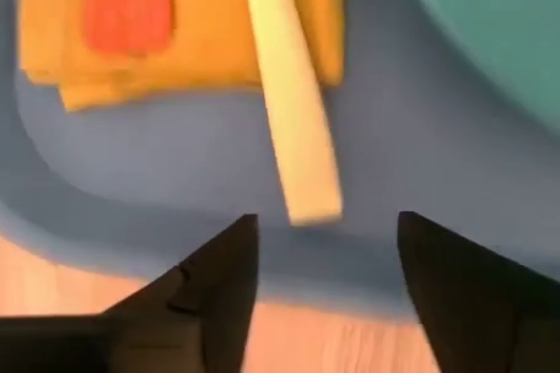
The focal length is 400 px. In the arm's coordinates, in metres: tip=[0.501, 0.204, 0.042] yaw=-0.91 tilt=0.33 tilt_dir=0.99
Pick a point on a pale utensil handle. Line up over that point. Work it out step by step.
Pale utensil handle: pixel (291, 104)
Where the gripper would land: (326, 214)
Error right in the picture ≈ -0.011 m
Error up in the picture ≈ 0.035 m
Picture right, in the arm's axes = (cos(yaw), sin(yaw)) = (cos(-0.91), sin(-0.91)) = (0.614, -0.790)
Picture up, in the arm's axes = (-sin(yaw), cos(yaw)) = (0.790, 0.614)
Move = error right × picture right + error up × picture up = -0.011 × (0.614, -0.790) + 0.035 × (0.790, 0.614) = (0.021, 0.030) m
New position = tip + move = (0.501, 0.204) + (0.021, 0.030) = (0.522, 0.234) m
Length of the move = √(0.021² + 0.030²) = 0.037 m
Lined up already (within 0.02 m)? 0.037 ≥ 0.02, so no
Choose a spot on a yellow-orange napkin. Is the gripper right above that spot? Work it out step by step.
Yellow-orange napkin: pixel (181, 17)
Where the gripper would land: (326, 214)
Error right in the picture ≈ -0.049 m
Error up in the picture ≈ 0.066 m
Picture right, in the arm's axes = (cos(yaw), sin(yaw)) = (cos(-0.91), sin(-0.91)) = (0.614, -0.790)
Picture up, in the arm's axes = (-sin(yaw), cos(yaw)) = (0.790, 0.614)
Move = error right × picture right + error up × picture up = -0.049 × (0.614, -0.790) + 0.066 × (0.790, 0.614) = (0.022, 0.079) m
New position = tip + move = (0.501, 0.204) + (0.022, 0.079) = (0.523, 0.283) m
Length of the move = √(0.022² + 0.079²) = 0.082 m
Lined up (within 0.02 m)? 0.082 ≥ 0.02, so no
